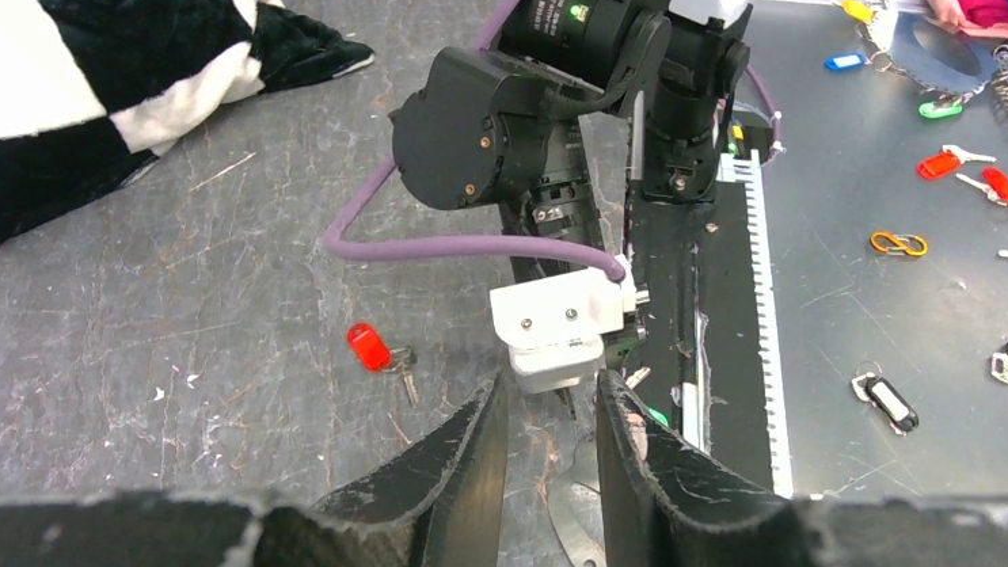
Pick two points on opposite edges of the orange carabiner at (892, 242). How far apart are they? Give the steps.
Physical size ~ 5.4 cm
Endpoints: (870, 240), (928, 247)
Apparent size = sqrt((928 - 870)**2 + (247 - 240)**2) = 58 px
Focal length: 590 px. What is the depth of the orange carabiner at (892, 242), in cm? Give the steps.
Distance = focal length * physical size / apparent size = 590 * 5.4 / 58 = 54.9 cm
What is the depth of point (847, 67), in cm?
66.3
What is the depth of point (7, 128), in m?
0.451
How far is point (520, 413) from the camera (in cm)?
44.9
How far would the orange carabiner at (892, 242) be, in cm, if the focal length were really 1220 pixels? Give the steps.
Distance = focal length * physical size / apparent size = 1220 * 5.4 / 58 = 113.6 cm
